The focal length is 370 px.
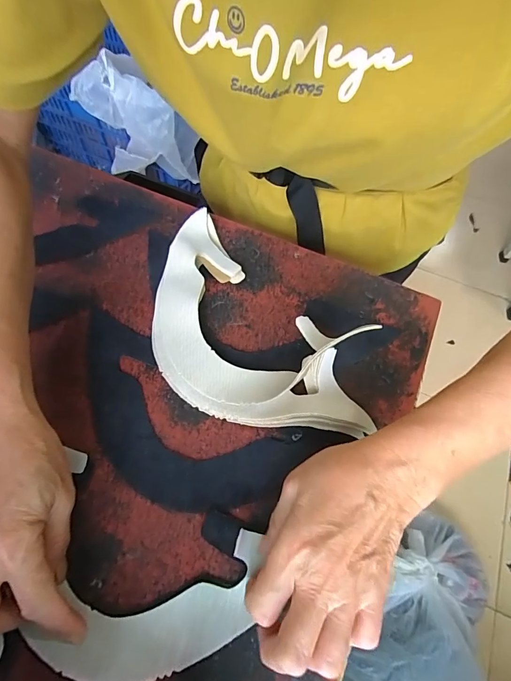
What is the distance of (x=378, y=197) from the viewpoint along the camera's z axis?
40.3cm

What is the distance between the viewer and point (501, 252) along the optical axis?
57.36 inches

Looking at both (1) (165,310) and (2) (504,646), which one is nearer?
(1) (165,310)

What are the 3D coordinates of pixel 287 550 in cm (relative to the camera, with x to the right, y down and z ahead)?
(1.8, 12.1, 21.5)

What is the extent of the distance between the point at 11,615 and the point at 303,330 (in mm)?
278

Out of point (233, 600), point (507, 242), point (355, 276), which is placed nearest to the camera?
point (233, 600)

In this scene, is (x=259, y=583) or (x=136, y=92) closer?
(x=259, y=583)

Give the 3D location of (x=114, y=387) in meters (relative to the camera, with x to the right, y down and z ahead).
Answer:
(-0.122, 0.041, 0.324)

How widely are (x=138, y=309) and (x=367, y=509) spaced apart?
0.26m

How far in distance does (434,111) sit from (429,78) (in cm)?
1.9

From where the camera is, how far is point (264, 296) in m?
0.37

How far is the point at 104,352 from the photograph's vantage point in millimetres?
336

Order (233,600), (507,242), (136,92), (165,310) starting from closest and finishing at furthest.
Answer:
(233,600)
(165,310)
(136,92)
(507,242)

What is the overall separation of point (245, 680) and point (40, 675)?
128 mm

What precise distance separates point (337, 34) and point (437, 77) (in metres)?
0.06

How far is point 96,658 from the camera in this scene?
237 mm

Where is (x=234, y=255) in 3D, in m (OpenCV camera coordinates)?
(-0.022, -0.089, 0.391)

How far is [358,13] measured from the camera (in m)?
0.18

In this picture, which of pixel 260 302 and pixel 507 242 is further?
pixel 507 242

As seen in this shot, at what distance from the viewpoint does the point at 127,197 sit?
0.43 meters

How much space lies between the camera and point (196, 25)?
0.713ft

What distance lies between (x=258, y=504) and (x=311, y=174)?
0.901 feet

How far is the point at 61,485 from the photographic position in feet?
0.79
